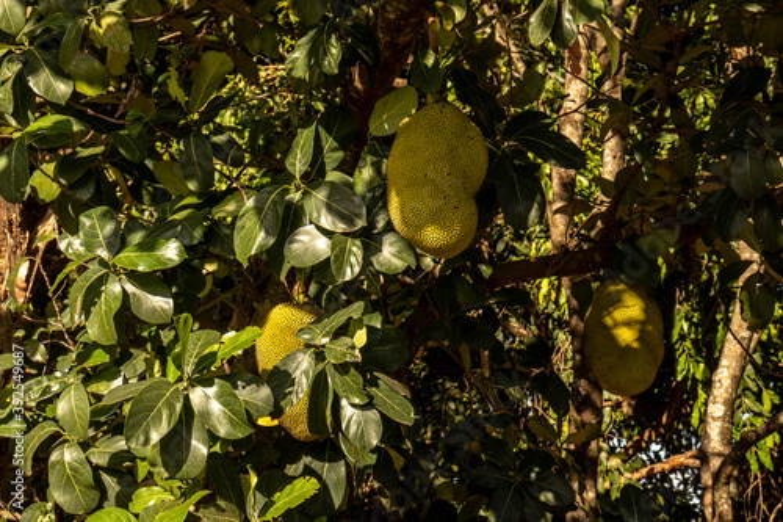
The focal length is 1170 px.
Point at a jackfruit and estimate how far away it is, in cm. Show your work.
Position in the image: (436, 179)
Edges: (434, 256), (440, 102)
Span in the image = √((440 − 434)² + (256 − 102)²) = 154 px
Actual span ≈ 31.3 cm
Depth = focal length × actual span / span in the image = 1170 × 31.3 / 154 = 237.8 cm
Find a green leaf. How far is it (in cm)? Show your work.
Position in the image: (259, 221)
Edges: (240, 261), (279, 185)
Span in the image = √((279 − 240)² + (261 − 185)²) = 85 px
Actual span ≈ 16.8 cm
Depth = focal length × actual span / span in the image = 1170 × 16.8 / 85 = 231.2 cm
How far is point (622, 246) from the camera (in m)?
2.847
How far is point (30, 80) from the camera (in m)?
2.363
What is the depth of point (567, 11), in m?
2.211
